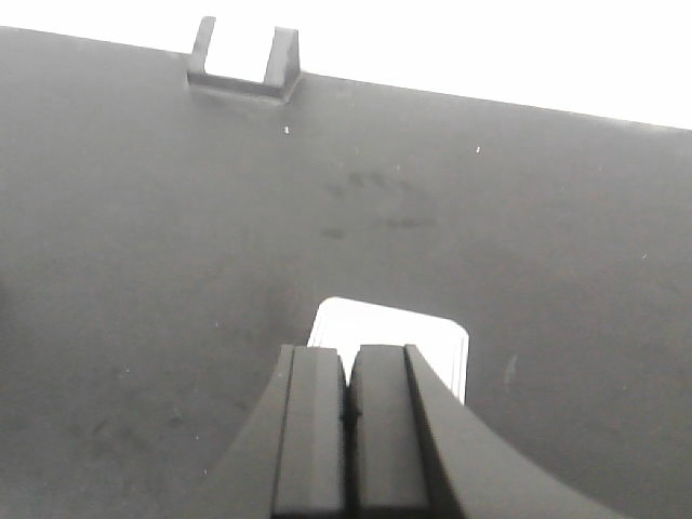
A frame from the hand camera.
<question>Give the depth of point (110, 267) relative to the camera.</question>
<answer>558 millimetres</answer>
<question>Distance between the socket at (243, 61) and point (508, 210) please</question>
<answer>429 millimetres</answer>
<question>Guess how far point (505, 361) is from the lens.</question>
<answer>505 millimetres</answer>
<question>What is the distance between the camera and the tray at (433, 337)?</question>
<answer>514 millimetres</answer>
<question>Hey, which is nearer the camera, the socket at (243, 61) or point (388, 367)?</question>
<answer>point (388, 367)</answer>
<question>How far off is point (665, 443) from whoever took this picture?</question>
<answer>458 millimetres</answer>
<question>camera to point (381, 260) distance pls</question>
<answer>582 millimetres</answer>
